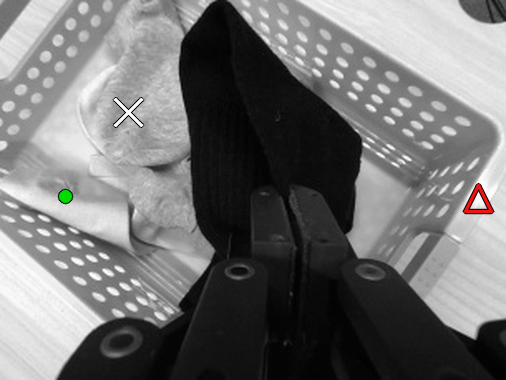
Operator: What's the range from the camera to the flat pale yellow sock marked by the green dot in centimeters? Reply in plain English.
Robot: 23.2 cm, roughly.
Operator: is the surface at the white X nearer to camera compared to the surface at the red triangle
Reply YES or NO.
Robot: NO
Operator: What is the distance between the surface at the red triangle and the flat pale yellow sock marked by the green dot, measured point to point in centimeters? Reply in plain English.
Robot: approx 23.9 cm
